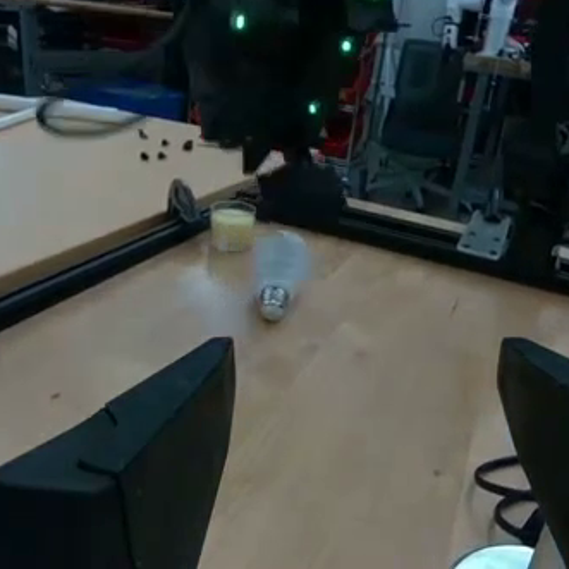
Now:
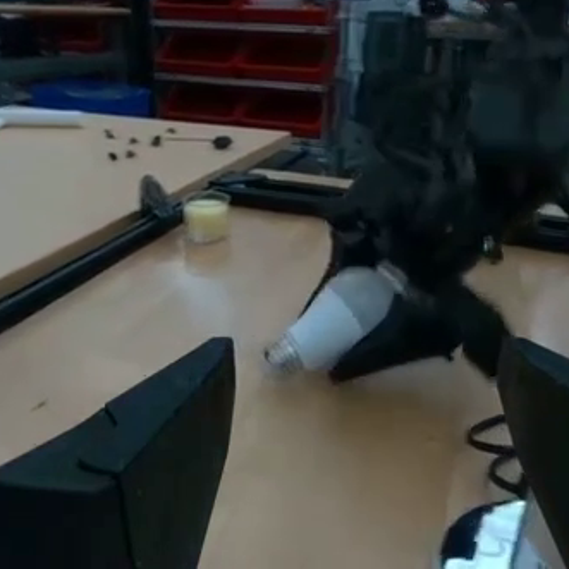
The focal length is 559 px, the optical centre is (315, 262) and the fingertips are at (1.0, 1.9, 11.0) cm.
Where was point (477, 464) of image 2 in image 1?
[483, 504]
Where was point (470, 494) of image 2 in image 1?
[475, 534]
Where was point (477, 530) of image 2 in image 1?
out of view
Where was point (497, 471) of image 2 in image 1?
[503, 514]
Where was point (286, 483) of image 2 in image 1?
[291, 505]
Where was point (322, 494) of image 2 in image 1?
[327, 519]
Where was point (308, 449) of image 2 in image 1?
[315, 473]
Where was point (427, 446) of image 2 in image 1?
[433, 479]
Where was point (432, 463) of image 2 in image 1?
[438, 495]
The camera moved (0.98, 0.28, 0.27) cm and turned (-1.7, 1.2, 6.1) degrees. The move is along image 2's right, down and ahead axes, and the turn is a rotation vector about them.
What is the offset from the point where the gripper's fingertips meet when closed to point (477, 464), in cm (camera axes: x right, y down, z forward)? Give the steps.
Same point in image 1: (483, 504)
Lens distortion: small
Without the rotation = (483, 504) rotated by (1.7, -1.2, -6.1) degrees = (492, 465)
Disparity in x = 492 - 477 = 15 px
Pixels from centre = 492 - 315 = 177 px
Depth = (focal length * move right - pixels from centre * move ahead) / disparity = (559 * 0.98 - 177 * 0.27) / 15 = (547.82 - 47.79) / 15 = 500.03 / 15 = 33.3 cm
Right of the camera = (x - centre x) * depth / focal length = (477 - 315) * 33.3 / 559 = 9.7 cm
Down from the camera = (y - centre y) * depth / focal length = (464 - 262) * 33.3 / 559 = 12.0 cm
From the fingertips = (right, down, depth) - fingertips = (9.7, 12.0, 33.3) - (1.0, 1.9, 11.0) = (8.7, 10.1, 22.3) cm
Between the fingers? no
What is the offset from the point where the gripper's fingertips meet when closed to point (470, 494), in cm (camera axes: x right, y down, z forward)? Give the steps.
Same point in image 1: (475, 534)
Lens distortion: small
Without the rotation = (475, 534) rotated by (1.7, -1.2, -6.1) degrees = (487, 495)
Disparity in x = 487 - 470 = 17 px
Pixels from centre = 487 - 315 = 172 px
Depth = (focal length * move right - pixels from centre * move ahead) / disparity = (559 * 0.98 - 172 * 0.27) / 17 = (547.82 - 46.44) / 17 = 501.38 / 17 = 29.5 cm
Right of the camera = (x - centre x) * depth / focal length = (470 - 315) * 29.5 / 559 = 8.2 cm
Down from the camera = (y - centre y) * depth / focal length = (494 - 262) * 29.5 / 559 = 12.2 cm
From the fingertips = (right, down, depth) - fingertips = (8.2, 12.2, 29.5) - (1.0, 1.9, 11.0) = (7.2, 10.3, 18.5) cm
Between the fingers? no
